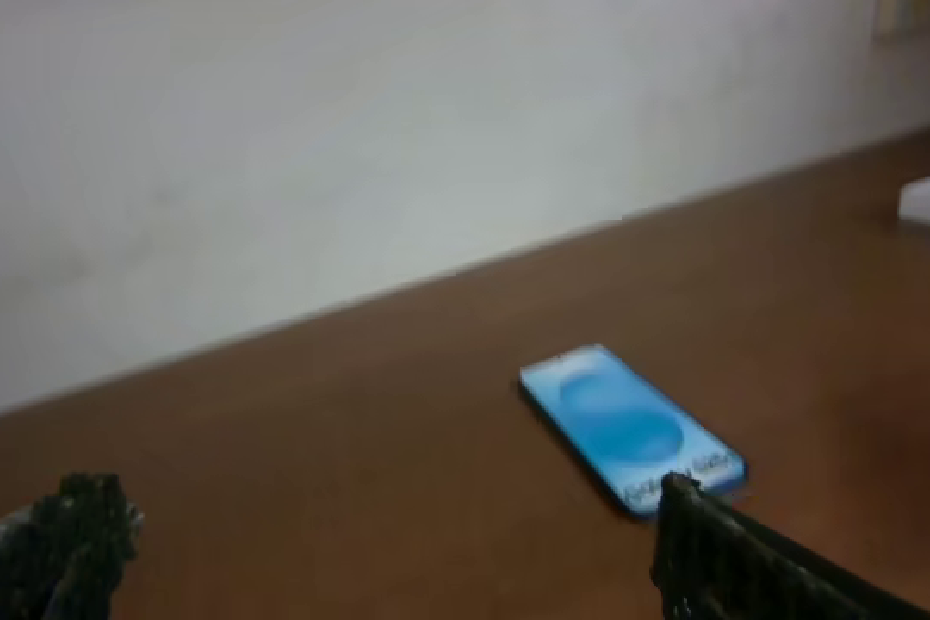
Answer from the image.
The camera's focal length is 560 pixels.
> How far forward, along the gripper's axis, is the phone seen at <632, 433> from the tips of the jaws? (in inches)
8.5 inches
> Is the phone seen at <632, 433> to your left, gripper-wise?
nope
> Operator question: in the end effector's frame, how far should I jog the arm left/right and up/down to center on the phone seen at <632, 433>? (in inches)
right by 5.8 inches / down by 6.1 inches
